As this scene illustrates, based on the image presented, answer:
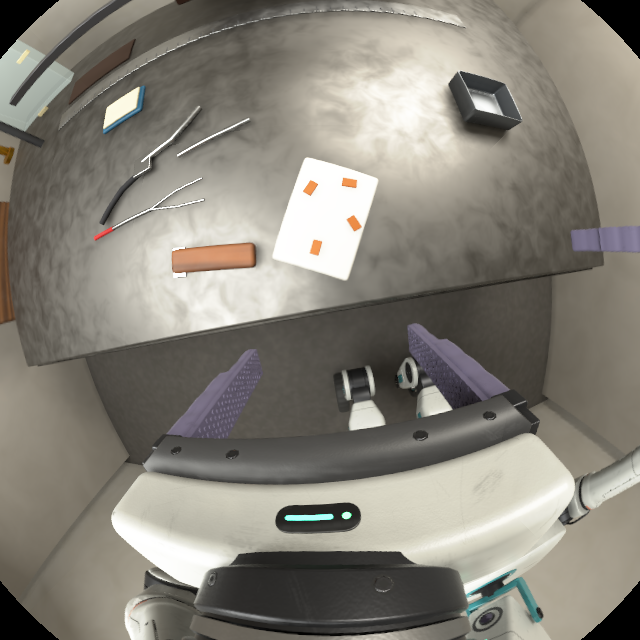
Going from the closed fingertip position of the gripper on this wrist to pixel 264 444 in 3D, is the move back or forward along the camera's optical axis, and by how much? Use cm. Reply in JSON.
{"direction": "back", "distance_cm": 13.4}

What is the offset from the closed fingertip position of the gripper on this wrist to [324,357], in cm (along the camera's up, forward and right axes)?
(-17.3, 110.5, 1.3)

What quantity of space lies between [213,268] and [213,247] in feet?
0.120

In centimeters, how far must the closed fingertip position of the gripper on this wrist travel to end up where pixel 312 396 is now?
122.5

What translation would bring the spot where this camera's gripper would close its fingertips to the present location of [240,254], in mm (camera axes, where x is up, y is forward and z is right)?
(137, 191, -146)

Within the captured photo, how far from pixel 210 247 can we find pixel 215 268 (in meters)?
0.038

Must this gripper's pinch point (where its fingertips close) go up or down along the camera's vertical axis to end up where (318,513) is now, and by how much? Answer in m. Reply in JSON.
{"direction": "down", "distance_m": 0.017}

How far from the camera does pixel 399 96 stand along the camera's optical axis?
353 mm

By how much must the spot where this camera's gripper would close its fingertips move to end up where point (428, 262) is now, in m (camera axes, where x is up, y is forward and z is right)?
(0.134, 0.223, 0.193)

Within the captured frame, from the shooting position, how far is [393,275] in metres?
0.435

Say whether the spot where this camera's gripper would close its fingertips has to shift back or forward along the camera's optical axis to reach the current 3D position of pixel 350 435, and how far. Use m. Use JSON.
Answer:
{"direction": "back", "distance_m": 0.136}

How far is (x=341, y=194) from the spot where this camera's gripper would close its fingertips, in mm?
308

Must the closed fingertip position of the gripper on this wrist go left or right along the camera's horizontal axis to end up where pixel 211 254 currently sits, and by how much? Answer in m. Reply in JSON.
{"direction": "left", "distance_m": 0.198}

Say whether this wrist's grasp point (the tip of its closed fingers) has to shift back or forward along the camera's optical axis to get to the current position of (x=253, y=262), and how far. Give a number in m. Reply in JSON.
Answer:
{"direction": "forward", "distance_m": 0.199}

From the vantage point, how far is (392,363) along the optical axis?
132.0cm

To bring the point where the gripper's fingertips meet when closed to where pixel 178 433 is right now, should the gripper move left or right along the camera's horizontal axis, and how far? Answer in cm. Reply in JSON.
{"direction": "left", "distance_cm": 7.8}

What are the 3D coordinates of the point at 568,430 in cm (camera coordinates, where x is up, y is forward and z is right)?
(-79.1, 100.8, 177.9)

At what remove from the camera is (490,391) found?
0.283 feet

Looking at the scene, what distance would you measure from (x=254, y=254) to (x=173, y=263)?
153 millimetres

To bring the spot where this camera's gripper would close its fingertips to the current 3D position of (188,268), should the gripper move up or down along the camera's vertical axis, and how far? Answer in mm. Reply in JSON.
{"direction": "up", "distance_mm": 117}
